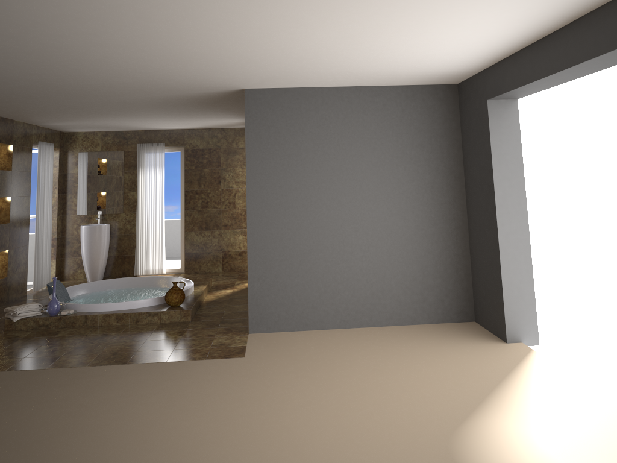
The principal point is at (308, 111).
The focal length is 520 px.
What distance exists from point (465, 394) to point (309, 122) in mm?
2896

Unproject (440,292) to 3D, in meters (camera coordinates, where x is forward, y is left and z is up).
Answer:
(5.41, -1.37, -1.87)

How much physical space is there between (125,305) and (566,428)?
15.1 feet

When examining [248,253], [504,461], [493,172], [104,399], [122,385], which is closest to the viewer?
[504,461]

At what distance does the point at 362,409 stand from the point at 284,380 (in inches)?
30.8

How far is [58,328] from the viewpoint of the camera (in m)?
5.69

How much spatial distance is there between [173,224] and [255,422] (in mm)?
8669

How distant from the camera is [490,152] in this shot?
193 inches

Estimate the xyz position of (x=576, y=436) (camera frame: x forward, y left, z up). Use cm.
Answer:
(296, -153, -185)

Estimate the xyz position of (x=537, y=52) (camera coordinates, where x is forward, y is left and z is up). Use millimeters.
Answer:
(3990, -1757, 456)

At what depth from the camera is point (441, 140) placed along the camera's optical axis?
5.63 metres

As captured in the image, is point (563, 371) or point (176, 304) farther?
point (176, 304)

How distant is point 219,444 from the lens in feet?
9.91

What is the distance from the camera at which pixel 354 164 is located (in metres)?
5.53

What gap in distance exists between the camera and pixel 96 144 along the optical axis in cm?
911

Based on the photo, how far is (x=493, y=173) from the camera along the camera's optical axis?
15.9 feet

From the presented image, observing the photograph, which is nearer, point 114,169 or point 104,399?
point 104,399

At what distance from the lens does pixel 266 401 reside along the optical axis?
3.59 m

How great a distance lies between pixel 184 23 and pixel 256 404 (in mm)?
2597

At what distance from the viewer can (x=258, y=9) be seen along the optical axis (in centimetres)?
307

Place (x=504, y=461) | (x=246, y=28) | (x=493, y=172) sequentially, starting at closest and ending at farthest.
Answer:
1. (x=504, y=461)
2. (x=246, y=28)
3. (x=493, y=172)

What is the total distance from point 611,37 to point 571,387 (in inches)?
95.8

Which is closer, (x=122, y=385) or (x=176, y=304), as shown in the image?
(x=122, y=385)
